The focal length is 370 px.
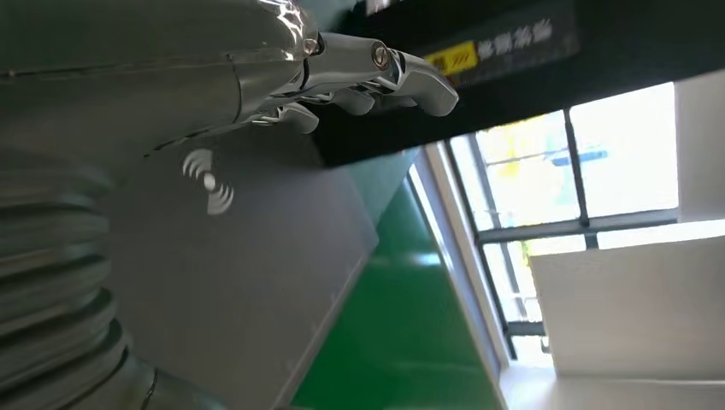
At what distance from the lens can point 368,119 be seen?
0.412 metres
